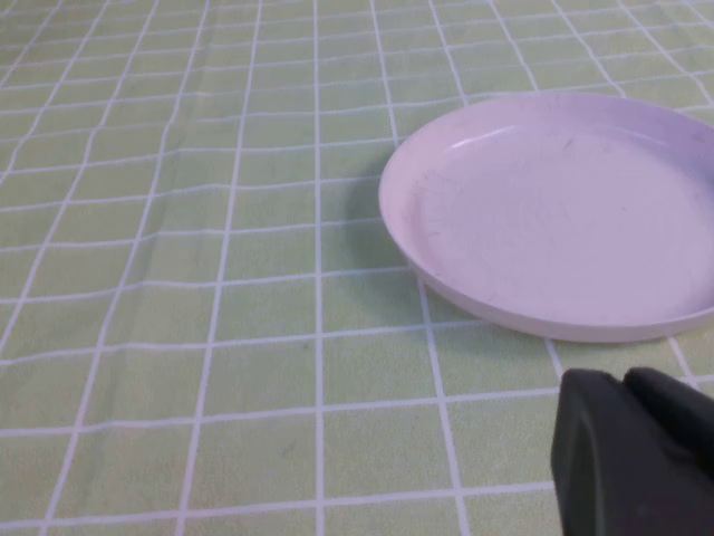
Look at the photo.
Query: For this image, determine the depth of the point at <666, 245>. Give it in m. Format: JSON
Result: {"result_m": 0.31}
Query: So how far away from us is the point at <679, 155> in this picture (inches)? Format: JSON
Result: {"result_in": 14}
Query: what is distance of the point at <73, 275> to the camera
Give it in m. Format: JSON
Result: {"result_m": 0.33}
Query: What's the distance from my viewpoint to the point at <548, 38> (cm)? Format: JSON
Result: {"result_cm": 48}
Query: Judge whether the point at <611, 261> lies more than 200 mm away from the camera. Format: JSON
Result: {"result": true}
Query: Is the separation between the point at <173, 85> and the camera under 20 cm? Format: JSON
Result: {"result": false}
